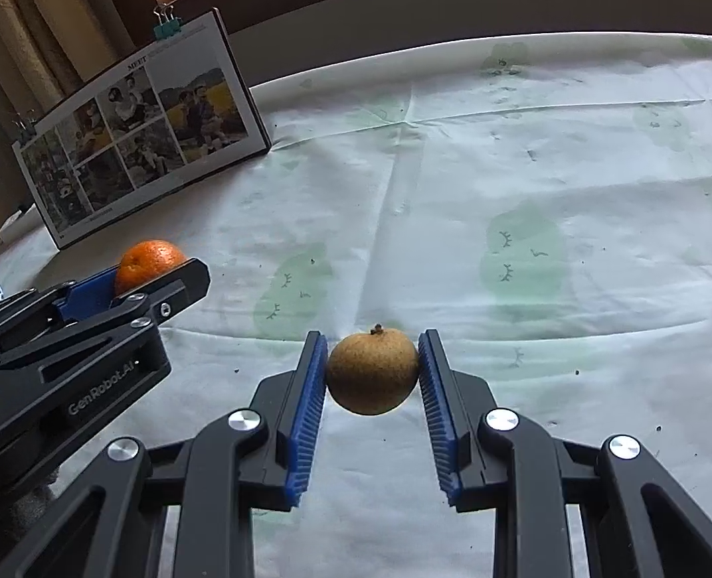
Is the small brown-yellow round fruit at (372, 371) or is pixel (368, 438) the farther one from the camera? Use a full sentence. Answer: Of the pair the small brown-yellow round fruit at (372, 371) and pixel (368, 438), the one farther out is pixel (368, 438).
Now determine: the tablecloth at (608, 233) or pixel (423, 459), which is farther from the camera? Use a full sentence. Answer: Measured from the camera, the farther of the tablecloth at (608, 233) and pixel (423, 459) is the tablecloth at (608, 233).
Would pixel (507, 468) be more than 5 inches from the camera in this shot? Return a boolean. Answer: false
